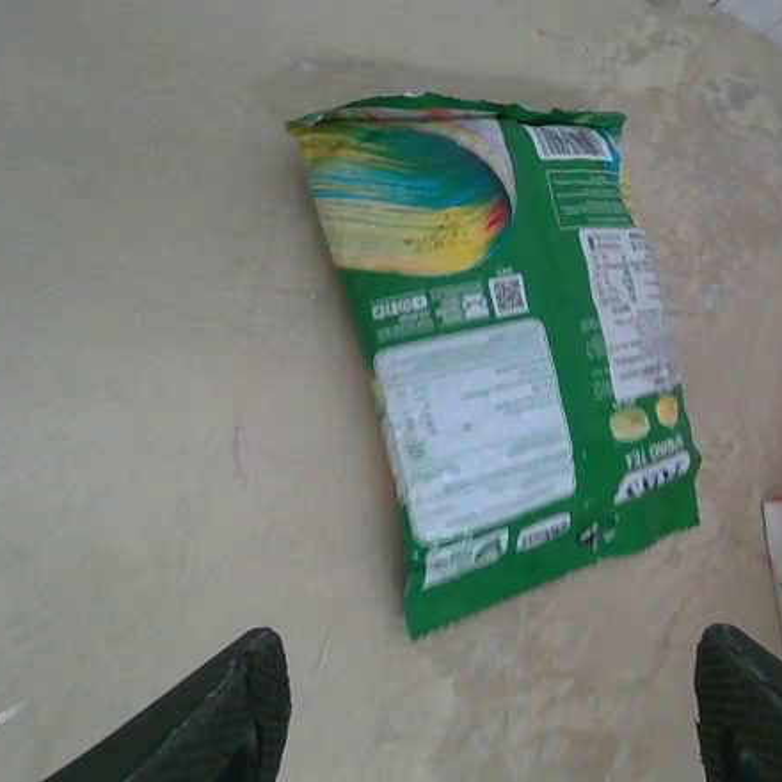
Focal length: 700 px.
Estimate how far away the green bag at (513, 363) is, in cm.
23.2
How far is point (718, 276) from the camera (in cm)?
31.9
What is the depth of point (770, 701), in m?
0.074
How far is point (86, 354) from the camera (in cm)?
18.1
